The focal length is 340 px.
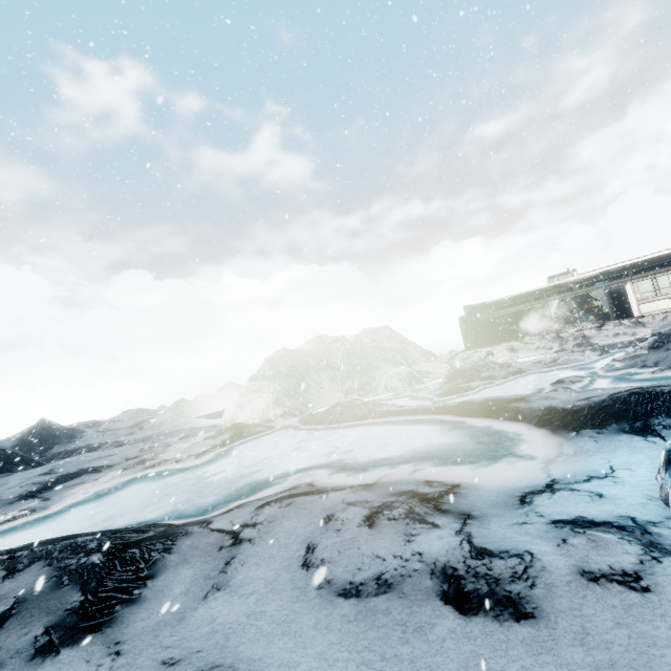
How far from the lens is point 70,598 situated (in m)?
4.97

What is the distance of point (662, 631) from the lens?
2658mm

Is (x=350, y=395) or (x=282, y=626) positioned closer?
(x=282, y=626)

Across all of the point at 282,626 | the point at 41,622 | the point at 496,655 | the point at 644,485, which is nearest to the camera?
the point at 496,655

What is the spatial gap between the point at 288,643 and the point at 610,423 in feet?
25.8

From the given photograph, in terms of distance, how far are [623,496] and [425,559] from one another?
10.2 feet

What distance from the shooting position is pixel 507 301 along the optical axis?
3472cm

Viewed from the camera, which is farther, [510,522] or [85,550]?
[85,550]

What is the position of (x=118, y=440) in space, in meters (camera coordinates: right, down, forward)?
(-19.81, 9.64, 30.70)

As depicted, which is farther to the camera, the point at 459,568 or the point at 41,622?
the point at 41,622

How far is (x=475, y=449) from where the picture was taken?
30.4ft

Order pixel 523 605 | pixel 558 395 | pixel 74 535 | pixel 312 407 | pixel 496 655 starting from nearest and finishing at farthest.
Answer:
pixel 496 655, pixel 523 605, pixel 74 535, pixel 558 395, pixel 312 407

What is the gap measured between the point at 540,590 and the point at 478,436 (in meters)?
7.29

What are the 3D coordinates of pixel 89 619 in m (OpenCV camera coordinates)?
(-3.42, 3.94, 4.66)

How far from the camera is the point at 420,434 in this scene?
39.8 feet

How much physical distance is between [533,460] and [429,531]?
156 inches

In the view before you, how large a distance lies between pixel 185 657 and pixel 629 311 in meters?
34.1

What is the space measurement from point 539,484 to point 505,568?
2.90m

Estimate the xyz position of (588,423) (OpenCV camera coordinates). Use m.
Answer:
(6.01, 2.08, 7.96)

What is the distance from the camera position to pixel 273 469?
12.2 meters

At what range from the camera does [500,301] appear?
35500 millimetres

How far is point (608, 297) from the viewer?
27.1m

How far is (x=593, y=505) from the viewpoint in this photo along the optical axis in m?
4.67
